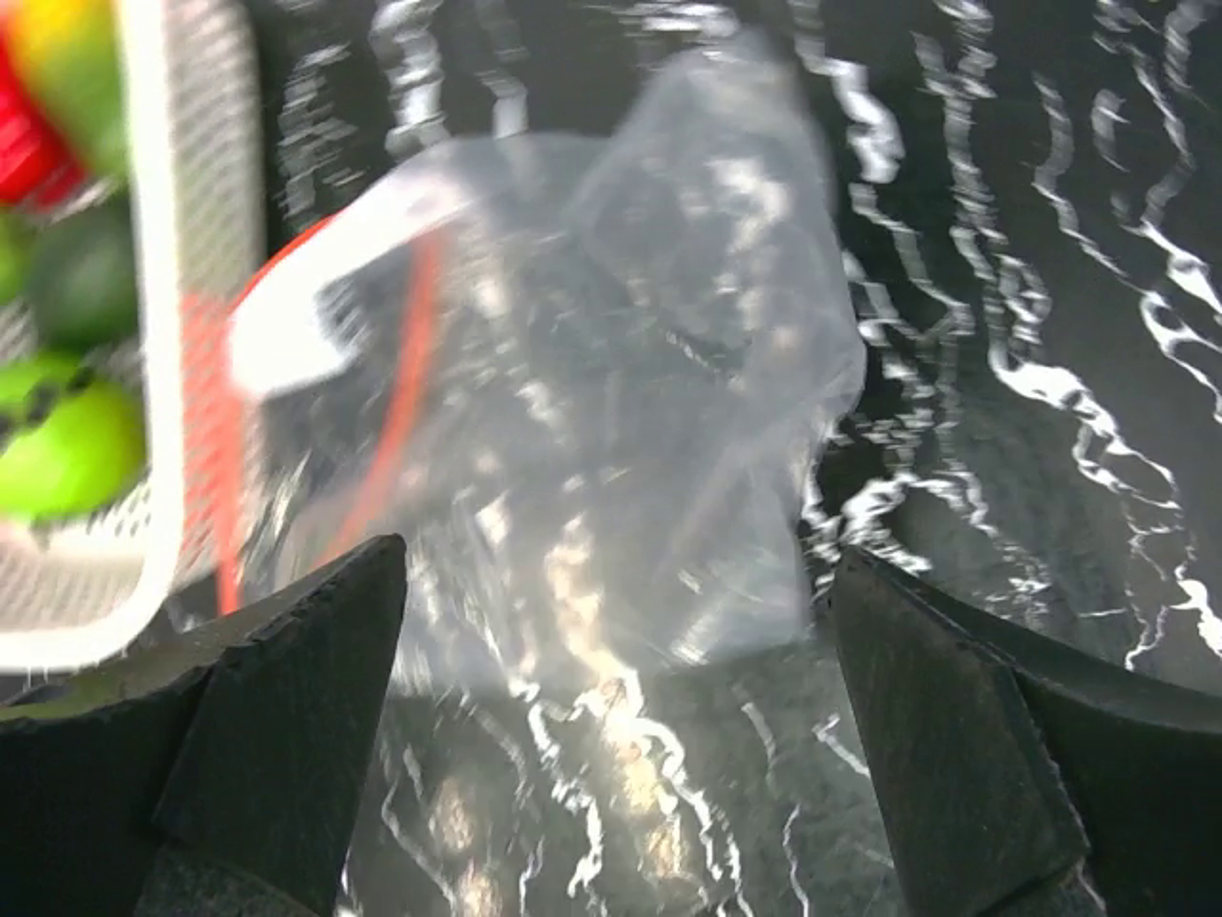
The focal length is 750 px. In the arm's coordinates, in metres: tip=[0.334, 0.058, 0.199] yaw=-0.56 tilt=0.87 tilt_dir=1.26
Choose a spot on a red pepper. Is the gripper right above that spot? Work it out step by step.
Red pepper: pixel (41, 172)
Going straight down, the gripper lands at: (736, 494)
Gap right in the image ≈ -0.337 m
Gap up in the image ≈ 0.159 m
Image right, in the arm's axes = (cos(yaw), sin(yaw)) = (cos(-0.56), sin(-0.56)) = (0.847, -0.531)
Image up, in the arm's axes = (-sin(yaw), cos(yaw)) = (0.531, 0.847)
Move = gap right · image right + gap up · image up = -0.337 · (0.847, -0.531) + 0.159 · (0.531, 0.847) = (-0.201, 0.314) m
Goal = tip + move = (0.334, 0.058) + (-0.201, 0.314) = (0.133, 0.372) m
Distance to move = √((-0.201)² + 0.314²) = 0.373 m
Lined up (within 0.02 m)? 0.373 ≥ 0.02, so no
